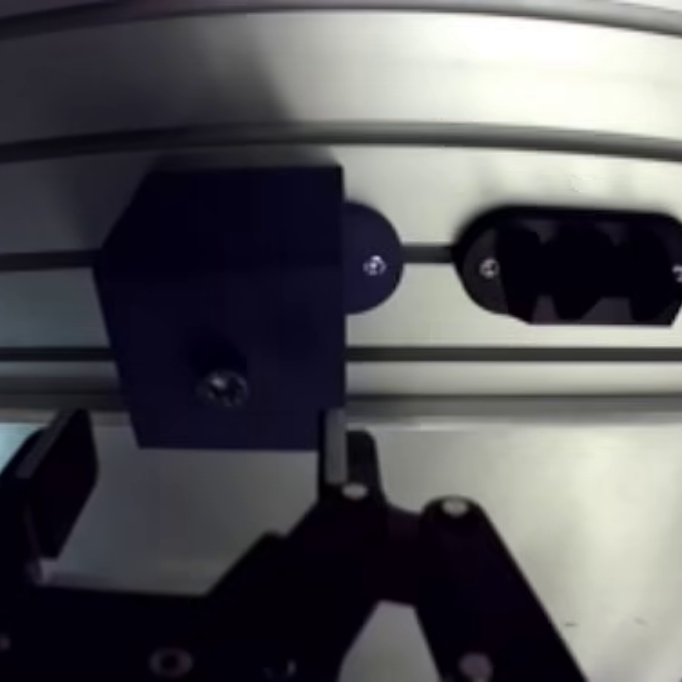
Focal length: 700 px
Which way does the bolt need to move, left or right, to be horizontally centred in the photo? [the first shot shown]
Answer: Right.
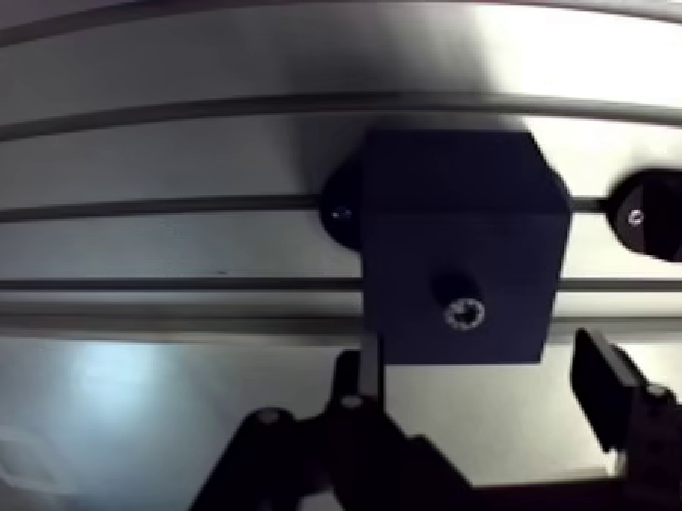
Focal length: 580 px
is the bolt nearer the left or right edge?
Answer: Right.
